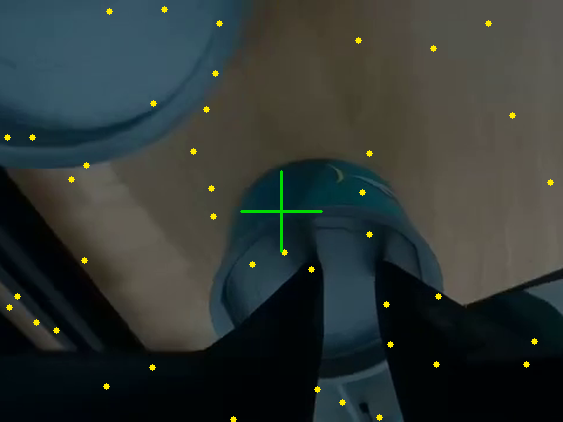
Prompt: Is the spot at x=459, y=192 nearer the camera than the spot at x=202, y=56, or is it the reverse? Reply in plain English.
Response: Comparing how far the spot at x=459, y=192 and the spot at x=202, y=56 are from the camera, the nearer is the spot at x=202, y=56.

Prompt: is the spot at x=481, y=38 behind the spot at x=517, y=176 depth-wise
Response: no

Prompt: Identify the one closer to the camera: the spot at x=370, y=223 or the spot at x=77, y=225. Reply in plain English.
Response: Between the spot at x=370, y=223 and the spot at x=77, y=225, the lens is nearest to the spot at x=370, y=223.

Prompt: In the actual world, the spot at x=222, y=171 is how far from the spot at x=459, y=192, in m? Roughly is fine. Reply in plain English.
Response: The distance of the spot at x=222, y=171 from the spot at x=459, y=192 is about 0.11 meters.

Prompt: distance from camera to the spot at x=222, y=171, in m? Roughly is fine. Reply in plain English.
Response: From the viewpoint of this photo, the spot at x=222, y=171 is 0.17 meters away.

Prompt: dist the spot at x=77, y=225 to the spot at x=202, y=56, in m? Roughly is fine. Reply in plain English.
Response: The Euclidean distance from the spot at x=77, y=225 to the spot at x=202, y=56 measures 0.11 meters.

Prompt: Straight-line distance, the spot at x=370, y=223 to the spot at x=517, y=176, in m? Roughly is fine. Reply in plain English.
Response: Between the spot at x=370, y=223 and the spot at x=517, y=176, the distance is 0.10 meters.

